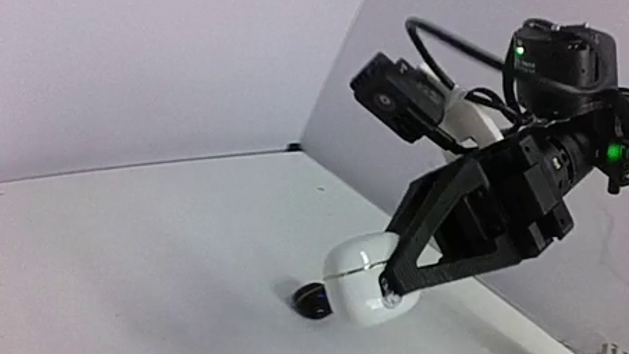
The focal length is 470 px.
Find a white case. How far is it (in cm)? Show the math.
Pixel: (358, 275)
Opposite edges: (352, 238), (383, 323)
Apparent size = √((383 - 352)² + (323 - 238)²) = 90 px
True size ≈ 4.5 cm
Depth = focal length · true size / apparent size = 470 · 4.5 / 90 = 23.5 cm
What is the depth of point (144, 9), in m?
0.511
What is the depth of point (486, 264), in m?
0.250
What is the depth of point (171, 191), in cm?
62.3
